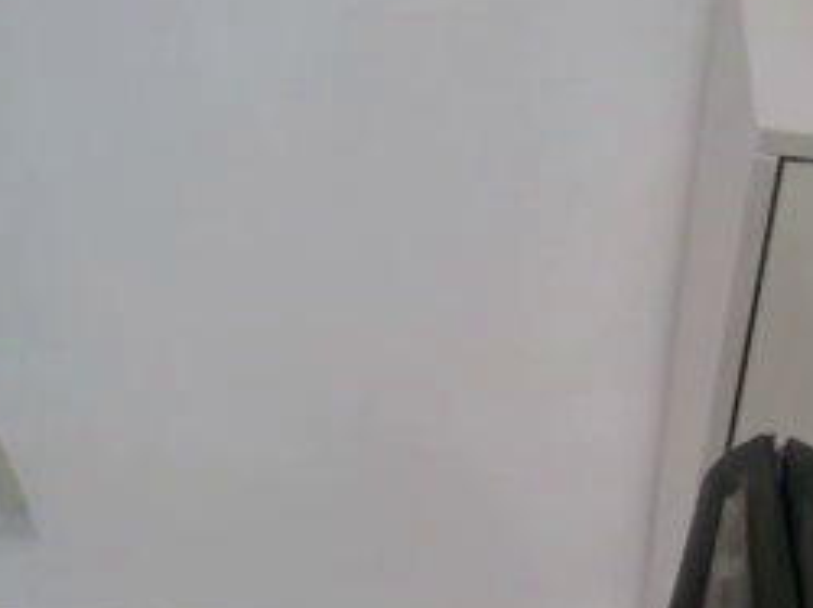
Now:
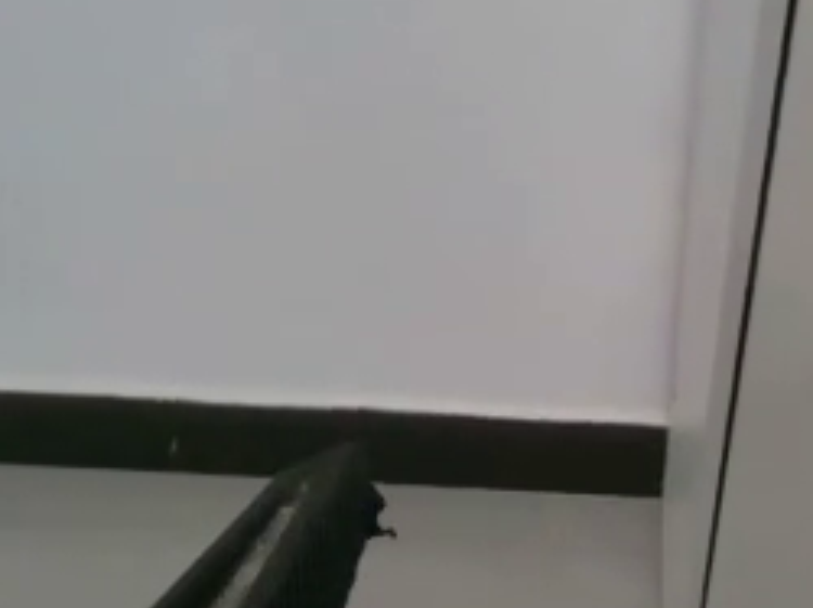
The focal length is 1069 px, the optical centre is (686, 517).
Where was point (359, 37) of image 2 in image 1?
[410, 431]
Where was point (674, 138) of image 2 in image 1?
[644, 494]
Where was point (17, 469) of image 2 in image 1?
out of view
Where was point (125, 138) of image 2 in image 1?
[227, 482]
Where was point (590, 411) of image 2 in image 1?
out of view
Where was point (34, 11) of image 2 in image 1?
[168, 410]
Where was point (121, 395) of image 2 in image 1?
out of view
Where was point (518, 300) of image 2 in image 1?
[521, 584]
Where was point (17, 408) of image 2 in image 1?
out of view
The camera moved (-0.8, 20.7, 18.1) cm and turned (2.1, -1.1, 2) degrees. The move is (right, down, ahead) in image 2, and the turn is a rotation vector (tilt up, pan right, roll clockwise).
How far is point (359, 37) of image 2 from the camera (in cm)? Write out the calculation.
In image 1: (410, 431)
Lens distortion: small
Corrected for the turn = (410, 431) rotated by (-2.1, 1.1, -2) degrees = (430, 480)
Shift in y = 480 - 37 = 443 px
Pixels from centre = 480 - 517 = -37 px
Depth = (focal length · move down - pixels from centre · move ahead) / shift = (1069 · 20.7 - (-37) · 18.1) / 443 = (22128.3 - (-669.7)) / 443 = 22798 / 443 = 51.5 cm
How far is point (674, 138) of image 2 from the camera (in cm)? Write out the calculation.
In image 1: (644, 494)
Lens distortion: small
Corrected for the turn = (644, 494) rotated by (-2.1, 1.1, -2) degrees = (664, 534)
Shift in y = 534 - 138 = 396 px
Pixels from centre = 534 - 517 = 17 px
Depth = (focal length · move down - pixels from centre · move ahead) / shift = (1069 · 20.7 - 17 · 18.1) / 396 = (22128.3 - 307.7) / 396 = 21820.6 / 396 = 55.1 cm
